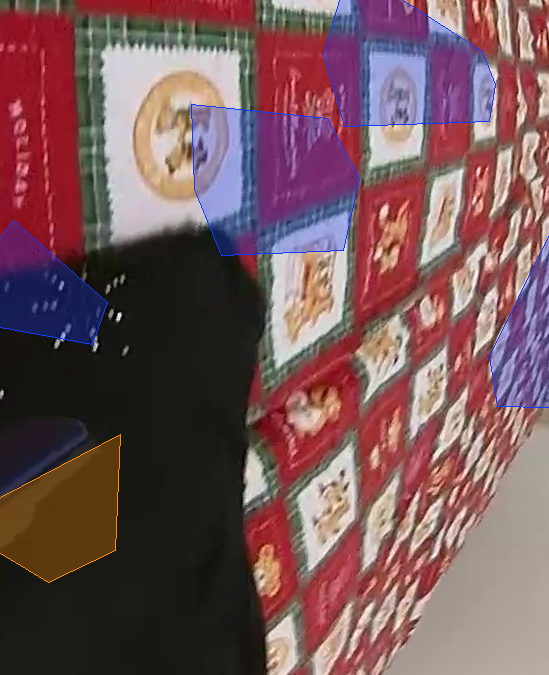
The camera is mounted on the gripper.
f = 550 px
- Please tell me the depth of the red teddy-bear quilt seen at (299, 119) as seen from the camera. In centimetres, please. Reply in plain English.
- Depth: 25.3 centimetres.
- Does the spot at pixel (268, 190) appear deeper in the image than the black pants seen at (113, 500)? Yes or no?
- Yes
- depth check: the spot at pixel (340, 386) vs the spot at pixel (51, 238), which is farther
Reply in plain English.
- That's the spot at pixel (340, 386).
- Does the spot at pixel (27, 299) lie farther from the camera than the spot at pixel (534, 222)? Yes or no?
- No
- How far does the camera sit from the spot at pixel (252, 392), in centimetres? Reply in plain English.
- It's 28.2 centimetres away.
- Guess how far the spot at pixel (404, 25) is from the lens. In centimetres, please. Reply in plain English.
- 31.2 centimetres, roughly.
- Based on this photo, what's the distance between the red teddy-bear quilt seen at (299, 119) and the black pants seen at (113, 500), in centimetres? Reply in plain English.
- That's roughly 19.4 centimetres.
